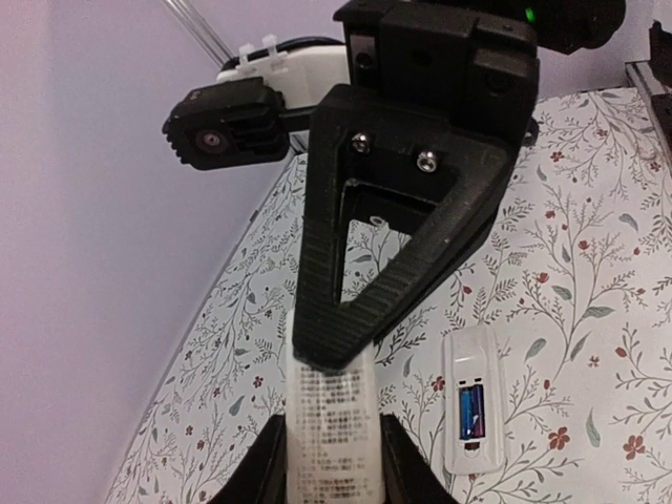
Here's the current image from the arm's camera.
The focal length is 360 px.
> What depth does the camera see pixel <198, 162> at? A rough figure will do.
About 158 mm
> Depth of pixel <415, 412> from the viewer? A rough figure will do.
About 300 mm
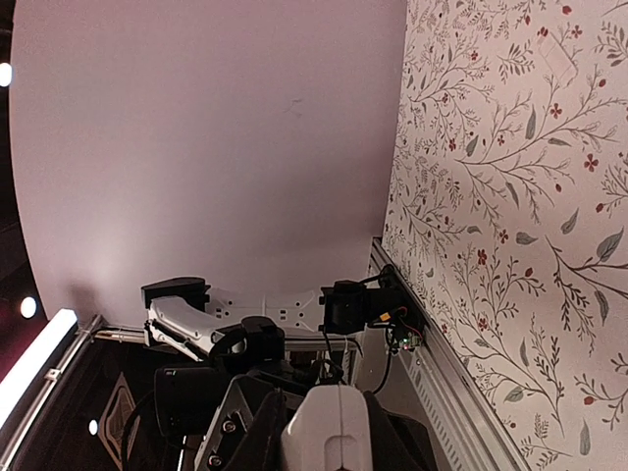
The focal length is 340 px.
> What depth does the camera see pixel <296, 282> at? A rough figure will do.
About 806 mm
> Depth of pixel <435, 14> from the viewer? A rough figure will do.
About 437 mm
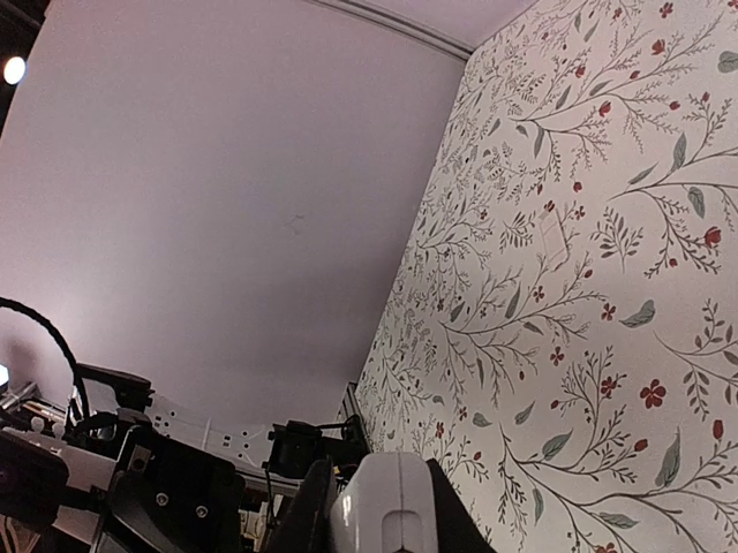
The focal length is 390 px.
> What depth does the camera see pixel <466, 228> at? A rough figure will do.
About 488 mm
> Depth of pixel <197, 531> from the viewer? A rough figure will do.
About 148 mm
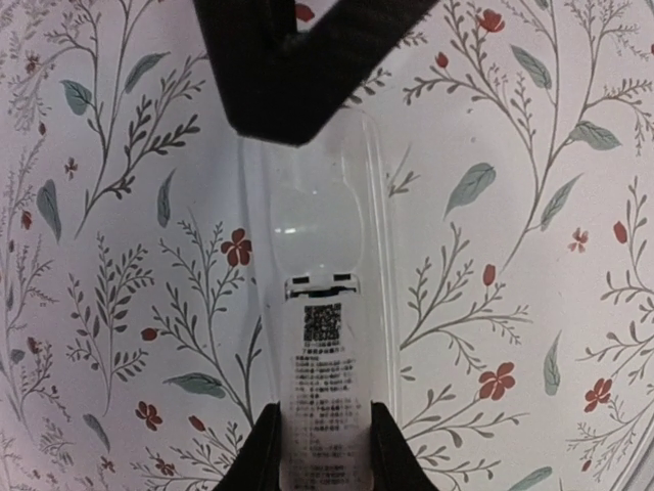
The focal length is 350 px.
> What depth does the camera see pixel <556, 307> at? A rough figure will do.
About 124 mm
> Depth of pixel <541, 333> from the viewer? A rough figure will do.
About 125 mm
